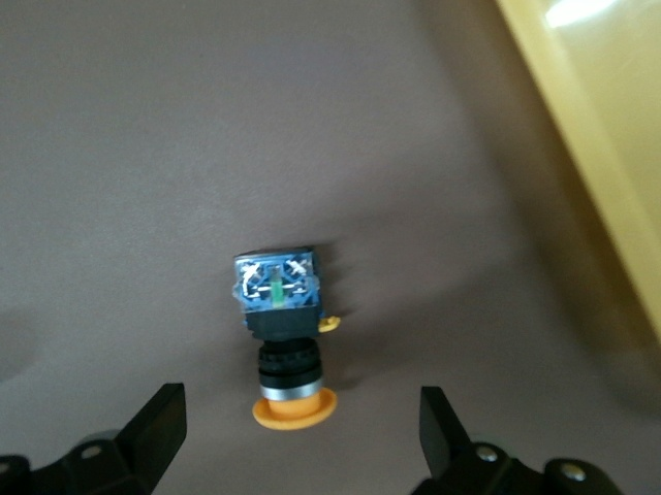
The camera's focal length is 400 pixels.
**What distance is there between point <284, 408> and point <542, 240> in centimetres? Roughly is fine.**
14

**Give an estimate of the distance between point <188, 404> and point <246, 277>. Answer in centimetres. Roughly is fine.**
9

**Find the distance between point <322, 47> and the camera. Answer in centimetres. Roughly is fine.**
18

